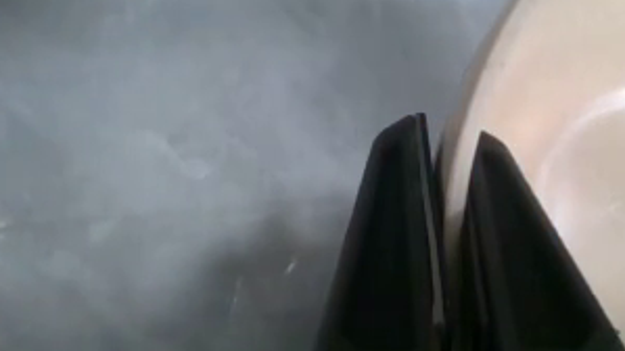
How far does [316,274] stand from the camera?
0.806m

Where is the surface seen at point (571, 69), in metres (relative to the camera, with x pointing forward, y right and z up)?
(0.140, 0.056, 0.023)

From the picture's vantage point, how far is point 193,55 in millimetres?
807

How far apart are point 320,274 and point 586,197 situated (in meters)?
0.667

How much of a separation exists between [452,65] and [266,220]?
307 mm

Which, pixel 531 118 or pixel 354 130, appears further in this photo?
pixel 354 130

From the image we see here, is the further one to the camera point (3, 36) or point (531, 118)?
point (3, 36)

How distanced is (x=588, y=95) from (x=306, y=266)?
0.675 metres

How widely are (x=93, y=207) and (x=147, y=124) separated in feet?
0.359

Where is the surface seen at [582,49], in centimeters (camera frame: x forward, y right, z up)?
(13.7, 5.7, 2.7)

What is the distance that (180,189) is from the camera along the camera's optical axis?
79.3cm

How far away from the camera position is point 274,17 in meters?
0.826

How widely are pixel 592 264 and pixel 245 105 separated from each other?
68.3 cm

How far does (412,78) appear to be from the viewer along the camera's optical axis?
0.848m

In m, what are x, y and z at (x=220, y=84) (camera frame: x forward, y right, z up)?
(0.809, -0.104, 0.105)

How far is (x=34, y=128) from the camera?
773mm

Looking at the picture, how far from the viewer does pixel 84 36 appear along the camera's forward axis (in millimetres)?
789

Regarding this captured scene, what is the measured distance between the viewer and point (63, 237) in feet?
2.526

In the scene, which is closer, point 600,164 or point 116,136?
point 600,164

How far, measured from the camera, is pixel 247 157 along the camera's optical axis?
0.808m

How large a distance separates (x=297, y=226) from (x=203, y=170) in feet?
0.414
